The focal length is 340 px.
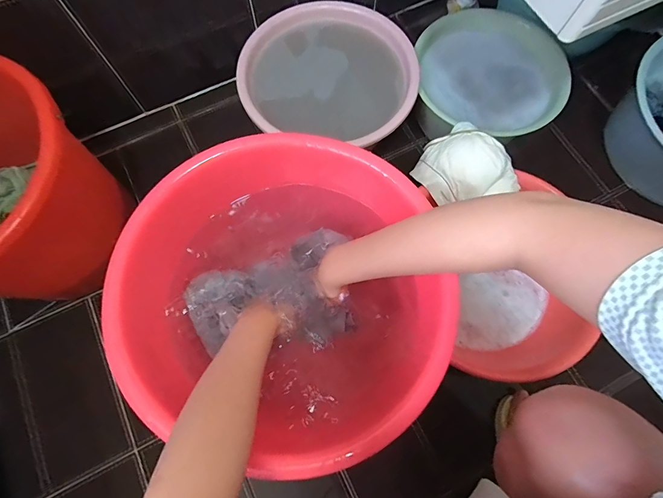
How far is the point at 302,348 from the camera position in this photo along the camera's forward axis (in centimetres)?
41.0

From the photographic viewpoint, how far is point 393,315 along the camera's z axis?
41.9 centimetres

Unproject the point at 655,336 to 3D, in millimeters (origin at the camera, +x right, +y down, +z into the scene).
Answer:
(172, 47, 180)

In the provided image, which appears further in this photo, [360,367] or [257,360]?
[360,367]

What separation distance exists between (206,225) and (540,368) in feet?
1.66

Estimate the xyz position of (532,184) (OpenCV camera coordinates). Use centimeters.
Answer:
(36.1, -11.5, 60.6)

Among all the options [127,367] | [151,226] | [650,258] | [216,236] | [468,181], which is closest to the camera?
[650,258]

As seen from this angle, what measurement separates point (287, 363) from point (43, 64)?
2.439 ft

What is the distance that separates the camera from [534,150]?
795 mm

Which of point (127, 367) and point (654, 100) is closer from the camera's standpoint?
point (127, 367)

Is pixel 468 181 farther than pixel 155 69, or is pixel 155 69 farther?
pixel 155 69

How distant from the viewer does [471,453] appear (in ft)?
2.39

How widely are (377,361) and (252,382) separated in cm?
15.4

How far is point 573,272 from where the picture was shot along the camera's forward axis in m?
0.23

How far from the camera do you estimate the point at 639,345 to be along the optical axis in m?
0.19

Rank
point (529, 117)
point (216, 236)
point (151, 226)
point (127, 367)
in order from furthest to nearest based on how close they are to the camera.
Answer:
point (529, 117), point (216, 236), point (151, 226), point (127, 367)

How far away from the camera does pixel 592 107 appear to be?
2.710ft

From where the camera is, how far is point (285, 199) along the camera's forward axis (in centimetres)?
48.7

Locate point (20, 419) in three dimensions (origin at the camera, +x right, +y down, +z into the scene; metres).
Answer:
(-0.569, 0.312, 0.620)

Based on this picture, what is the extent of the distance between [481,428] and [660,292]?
698 millimetres

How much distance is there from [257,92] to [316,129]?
0.448 feet

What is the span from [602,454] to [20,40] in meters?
0.99

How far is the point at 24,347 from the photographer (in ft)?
2.20
